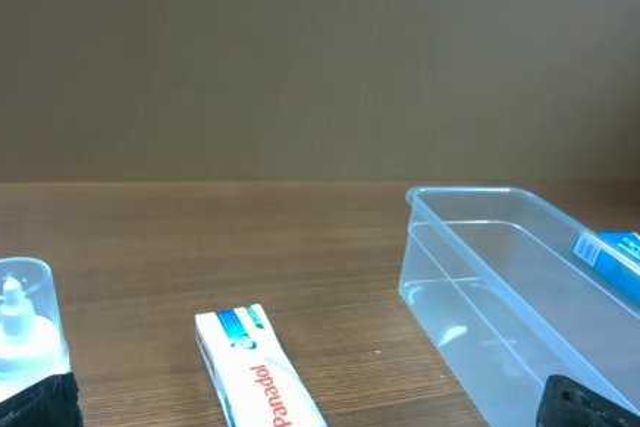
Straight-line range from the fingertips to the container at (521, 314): 22 cm.
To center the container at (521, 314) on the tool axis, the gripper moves 12 cm to the right and 9 cm down.
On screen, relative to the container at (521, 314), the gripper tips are lower.
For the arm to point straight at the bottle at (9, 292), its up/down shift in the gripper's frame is 3 cm down.
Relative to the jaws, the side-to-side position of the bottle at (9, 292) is 12 cm to the left.
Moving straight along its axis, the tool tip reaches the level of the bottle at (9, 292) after 8 cm.
